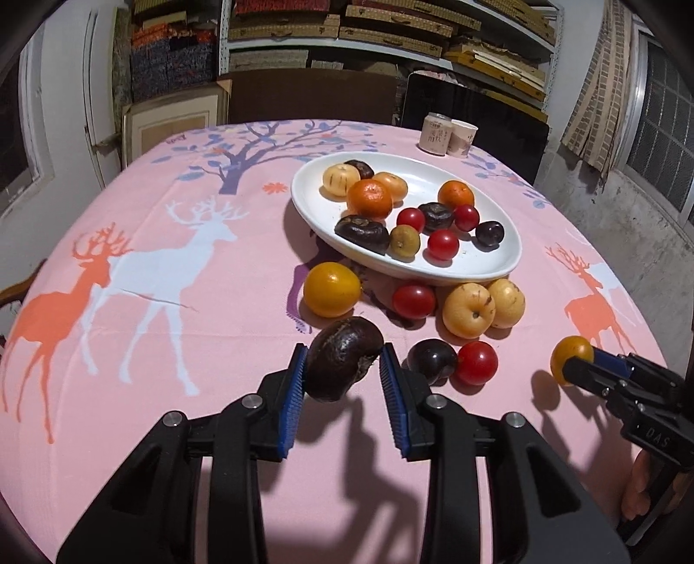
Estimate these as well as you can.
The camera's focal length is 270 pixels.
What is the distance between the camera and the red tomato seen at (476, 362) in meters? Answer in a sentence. Its depth is about 0.148 m.
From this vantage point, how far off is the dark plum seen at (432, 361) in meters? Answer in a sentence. That's 0.145 m.
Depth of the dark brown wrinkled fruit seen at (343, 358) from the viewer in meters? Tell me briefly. Estimated at 0.096 m.
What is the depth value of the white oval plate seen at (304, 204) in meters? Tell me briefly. About 0.230 m.
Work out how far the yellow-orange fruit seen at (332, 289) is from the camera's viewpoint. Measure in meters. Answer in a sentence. It's roughly 0.170 m from the lens.
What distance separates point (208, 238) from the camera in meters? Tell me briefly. Looks like 0.230 m.
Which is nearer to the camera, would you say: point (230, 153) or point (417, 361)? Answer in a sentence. Point (417, 361) is closer.
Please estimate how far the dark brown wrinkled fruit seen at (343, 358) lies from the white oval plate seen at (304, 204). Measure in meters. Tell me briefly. 0.171 m or so.
